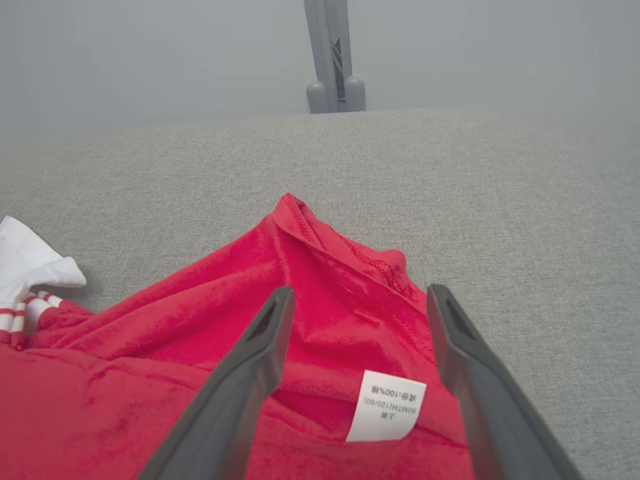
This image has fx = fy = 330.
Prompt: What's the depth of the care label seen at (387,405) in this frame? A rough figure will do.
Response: 5 in

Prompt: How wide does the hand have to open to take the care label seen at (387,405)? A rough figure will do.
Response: 1 in

